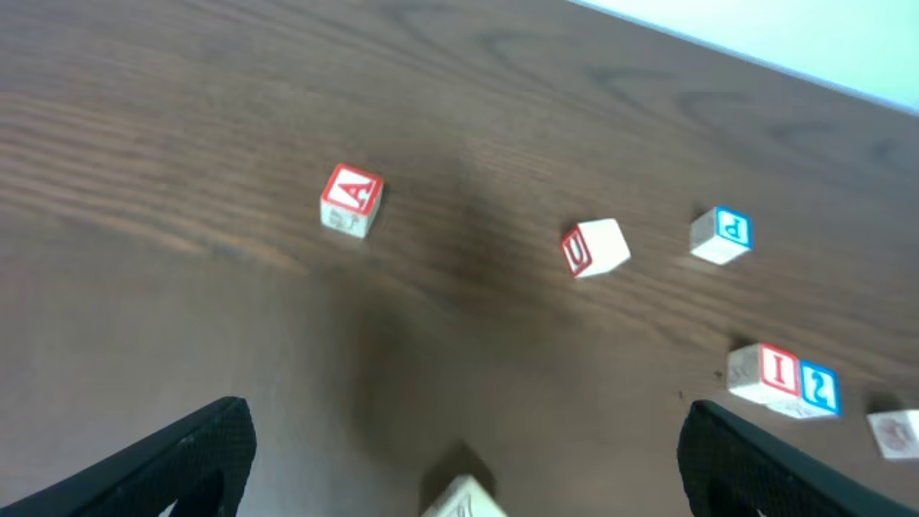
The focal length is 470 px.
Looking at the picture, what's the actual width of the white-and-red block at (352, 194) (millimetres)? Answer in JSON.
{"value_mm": 32}
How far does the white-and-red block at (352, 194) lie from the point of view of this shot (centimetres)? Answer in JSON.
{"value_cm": 28}
